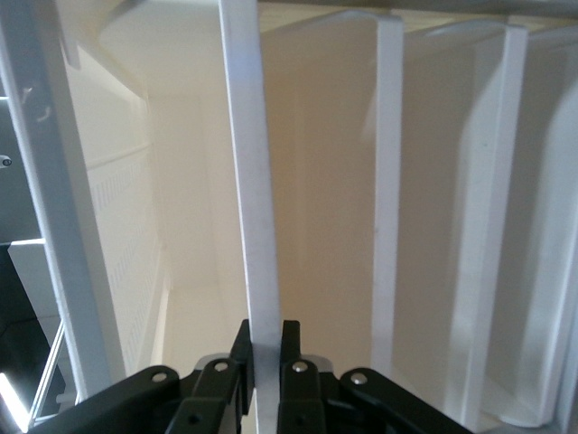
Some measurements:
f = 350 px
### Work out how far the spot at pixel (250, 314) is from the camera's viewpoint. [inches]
5.0in.

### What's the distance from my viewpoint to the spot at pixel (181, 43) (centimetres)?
16.5cm.

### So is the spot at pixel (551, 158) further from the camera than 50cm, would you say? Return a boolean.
False

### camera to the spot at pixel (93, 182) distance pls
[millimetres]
164mm.

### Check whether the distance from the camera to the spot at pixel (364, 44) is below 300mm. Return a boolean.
True

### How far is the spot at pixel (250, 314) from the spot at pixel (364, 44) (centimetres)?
12.3cm.

